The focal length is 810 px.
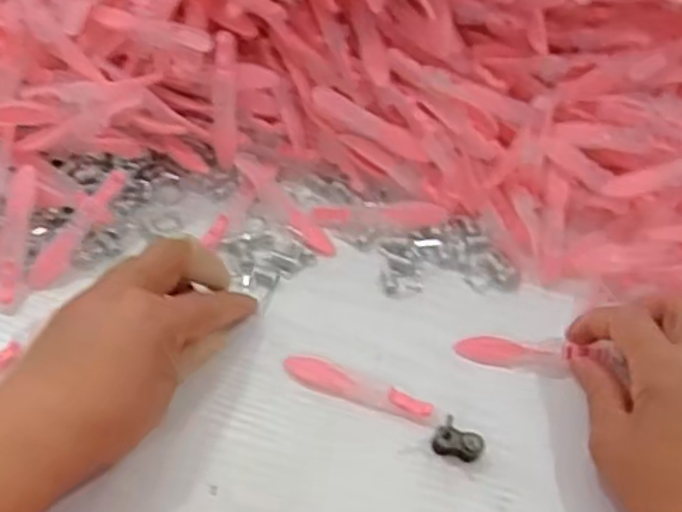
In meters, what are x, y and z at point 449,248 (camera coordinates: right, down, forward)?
(0.063, -0.004, 0.470)

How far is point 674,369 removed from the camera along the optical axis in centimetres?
37.2

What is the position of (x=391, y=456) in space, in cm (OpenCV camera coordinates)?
(2.4, 9.6, 38.8)

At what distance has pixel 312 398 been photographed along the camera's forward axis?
1.326 ft

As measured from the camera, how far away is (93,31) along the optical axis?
45.9cm

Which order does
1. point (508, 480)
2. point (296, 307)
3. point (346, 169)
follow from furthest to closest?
point (346, 169) > point (296, 307) > point (508, 480)

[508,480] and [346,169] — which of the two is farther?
[346,169]

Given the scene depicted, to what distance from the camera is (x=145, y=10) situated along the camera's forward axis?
1.454ft

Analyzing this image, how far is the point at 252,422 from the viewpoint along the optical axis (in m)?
0.394

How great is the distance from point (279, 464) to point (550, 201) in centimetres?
22.0

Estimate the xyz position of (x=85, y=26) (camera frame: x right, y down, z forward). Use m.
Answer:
(-0.147, -0.132, 0.456)

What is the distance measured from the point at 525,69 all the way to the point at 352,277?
0.565 feet

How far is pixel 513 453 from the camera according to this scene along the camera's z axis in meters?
0.397

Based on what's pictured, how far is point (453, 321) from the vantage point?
44.3 centimetres

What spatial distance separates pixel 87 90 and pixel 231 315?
149 mm

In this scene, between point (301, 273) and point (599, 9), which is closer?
point (301, 273)

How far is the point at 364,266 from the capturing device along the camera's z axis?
45.7cm

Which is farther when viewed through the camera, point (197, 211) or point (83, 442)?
point (197, 211)

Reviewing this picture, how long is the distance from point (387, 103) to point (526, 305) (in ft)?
0.478

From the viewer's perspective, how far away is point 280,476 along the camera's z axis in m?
0.380

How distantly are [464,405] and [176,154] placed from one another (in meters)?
0.222

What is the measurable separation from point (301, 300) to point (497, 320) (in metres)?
0.108

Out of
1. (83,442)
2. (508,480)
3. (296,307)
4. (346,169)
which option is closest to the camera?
(83,442)
